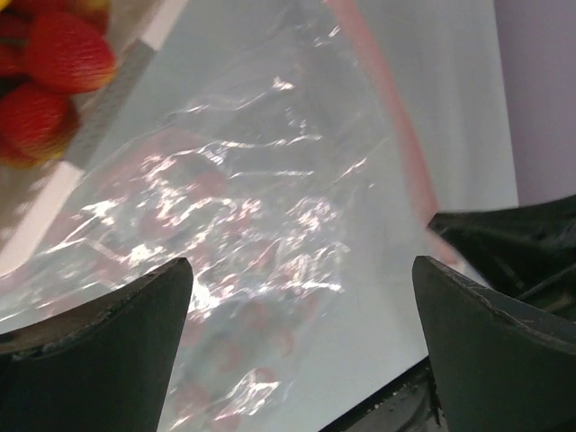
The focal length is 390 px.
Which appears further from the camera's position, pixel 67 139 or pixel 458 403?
pixel 67 139

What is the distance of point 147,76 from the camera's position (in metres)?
0.30

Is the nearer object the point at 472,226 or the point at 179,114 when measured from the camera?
the point at 472,226

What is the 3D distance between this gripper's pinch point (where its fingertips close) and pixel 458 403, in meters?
0.07

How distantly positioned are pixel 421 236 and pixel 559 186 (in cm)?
38.1

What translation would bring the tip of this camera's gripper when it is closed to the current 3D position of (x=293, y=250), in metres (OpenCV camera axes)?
(0.001, 0.014, 0.224)

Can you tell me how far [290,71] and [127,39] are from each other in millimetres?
188

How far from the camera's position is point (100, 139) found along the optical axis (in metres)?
0.20

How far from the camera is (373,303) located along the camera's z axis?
17.17 inches

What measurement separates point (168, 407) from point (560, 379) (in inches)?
11.68

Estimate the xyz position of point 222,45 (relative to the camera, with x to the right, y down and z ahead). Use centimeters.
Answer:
(-5.6, -14.8, 33.8)

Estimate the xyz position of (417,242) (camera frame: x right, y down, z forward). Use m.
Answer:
(0.166, 0.034, 0.491)

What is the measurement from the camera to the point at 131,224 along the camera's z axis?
28.7 centimetres

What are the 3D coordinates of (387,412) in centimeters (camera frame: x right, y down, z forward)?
(11.5, 22.6, 43.8)

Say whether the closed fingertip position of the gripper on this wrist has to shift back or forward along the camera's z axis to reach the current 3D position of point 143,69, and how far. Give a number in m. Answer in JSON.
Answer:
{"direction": "forward", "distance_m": 0.067}

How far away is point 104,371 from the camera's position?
0.09 m

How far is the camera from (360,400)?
0.42m

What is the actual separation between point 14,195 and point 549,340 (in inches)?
10.89

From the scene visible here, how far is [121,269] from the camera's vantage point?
28.2cm

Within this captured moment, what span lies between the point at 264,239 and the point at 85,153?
0.605ft

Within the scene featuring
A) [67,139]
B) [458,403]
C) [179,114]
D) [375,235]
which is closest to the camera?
[458,403]

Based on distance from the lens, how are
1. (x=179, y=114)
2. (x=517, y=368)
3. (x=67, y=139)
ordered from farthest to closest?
(x=179, y=114)
(x=67, y=139)
(x=517, y=368)

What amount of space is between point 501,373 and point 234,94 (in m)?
0.31

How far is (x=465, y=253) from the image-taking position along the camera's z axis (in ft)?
0.92

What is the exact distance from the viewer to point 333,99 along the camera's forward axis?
1.359 ft

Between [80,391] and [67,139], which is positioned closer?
[80,391]

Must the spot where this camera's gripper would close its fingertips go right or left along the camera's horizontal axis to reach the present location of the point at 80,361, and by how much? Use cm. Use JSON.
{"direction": "left", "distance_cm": 4.6}
